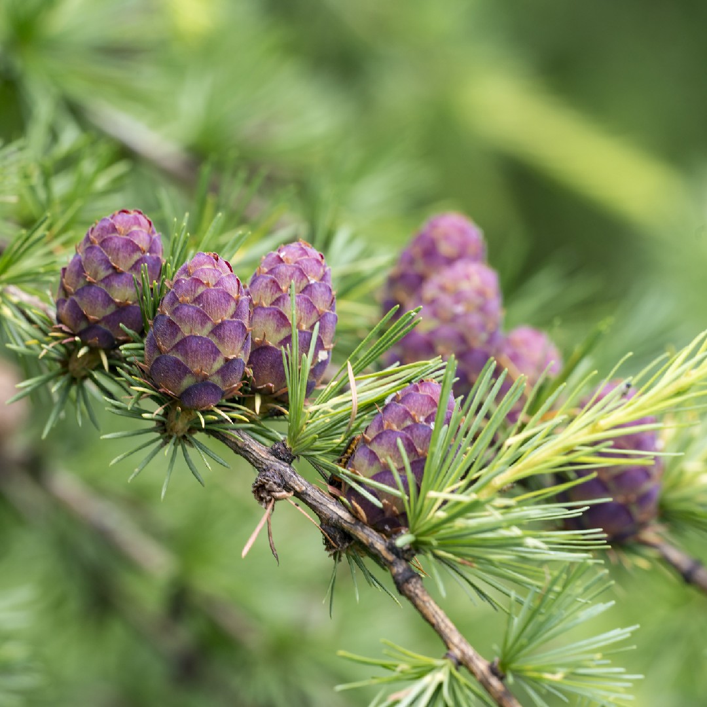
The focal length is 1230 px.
**Question:** Which object, the point at (683, 443) or the immature seed cone at (281, 314), has more distance to the camera?
[A] the point at (683, 443) [B] the immature seed cone at (281, 314)
**Answer:** A

**Question:** Please tell me the depth of the point at (281, 282) as seen from the camera.
[A] 8.1in [B] 14.9in [C] 50.8in [D] 27.5in
**Answer:** A

**Question:** Camera distance of the point at (349, 425)?
[A] 4.2in [B] 8.0in [C] 15.2in
**Answer:** B

